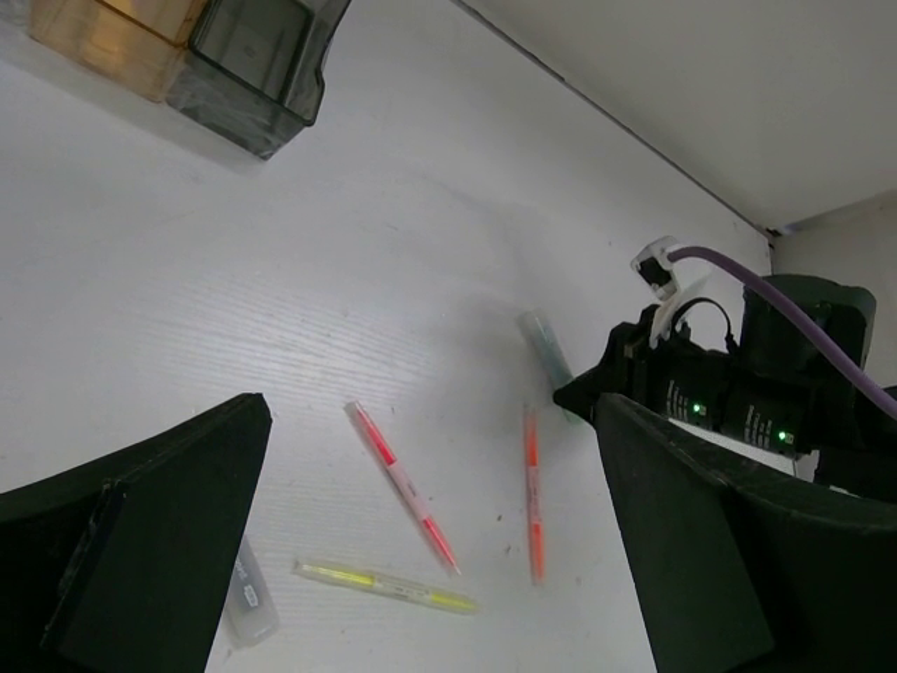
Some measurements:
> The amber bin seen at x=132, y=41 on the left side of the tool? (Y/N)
Y
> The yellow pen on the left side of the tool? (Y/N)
Y
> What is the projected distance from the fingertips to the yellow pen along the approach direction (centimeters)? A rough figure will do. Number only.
3
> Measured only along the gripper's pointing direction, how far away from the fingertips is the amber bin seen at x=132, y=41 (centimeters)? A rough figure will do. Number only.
25
